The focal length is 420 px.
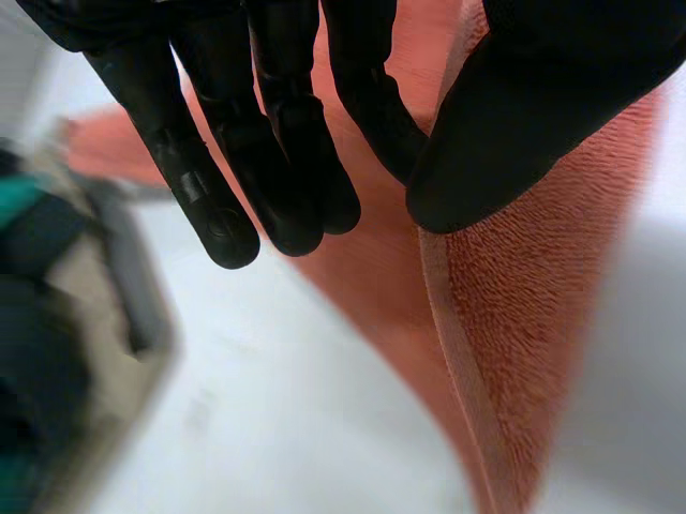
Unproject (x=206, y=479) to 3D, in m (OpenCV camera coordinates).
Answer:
(-0.077, 0.122, 0.233)

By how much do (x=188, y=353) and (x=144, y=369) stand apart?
0.032 meters

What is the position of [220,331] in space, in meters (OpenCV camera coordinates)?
(-0.075, 0.043, 0.254)

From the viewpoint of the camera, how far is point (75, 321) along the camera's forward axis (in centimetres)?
28.8

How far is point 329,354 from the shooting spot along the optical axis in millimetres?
223

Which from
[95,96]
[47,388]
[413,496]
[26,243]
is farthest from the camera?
[95,96]

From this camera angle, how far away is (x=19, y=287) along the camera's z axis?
0.253 meters

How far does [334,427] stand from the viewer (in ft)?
0.694

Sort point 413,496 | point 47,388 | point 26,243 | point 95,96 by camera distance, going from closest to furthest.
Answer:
1. point 413,496
2. point 47,388
3. point 26,243
4. point 95,96

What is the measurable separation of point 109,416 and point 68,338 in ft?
0.186

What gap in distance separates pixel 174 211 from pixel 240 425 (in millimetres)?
164

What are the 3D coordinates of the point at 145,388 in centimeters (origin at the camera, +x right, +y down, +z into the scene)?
(-12.5, 8.0, 26.2)

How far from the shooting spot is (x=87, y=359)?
27.3cm

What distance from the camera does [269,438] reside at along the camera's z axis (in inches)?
8.84

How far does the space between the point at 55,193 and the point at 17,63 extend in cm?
43.4

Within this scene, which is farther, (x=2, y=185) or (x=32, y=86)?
(x=32, y=86)

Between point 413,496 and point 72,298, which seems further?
point 72,298

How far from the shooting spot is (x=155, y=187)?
1.078 feet

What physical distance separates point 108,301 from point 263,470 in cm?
15.6

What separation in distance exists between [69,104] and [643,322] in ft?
2.015

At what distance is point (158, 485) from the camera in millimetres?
245

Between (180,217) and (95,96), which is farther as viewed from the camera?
(95,96)

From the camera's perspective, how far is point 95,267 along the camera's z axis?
300 millimetres
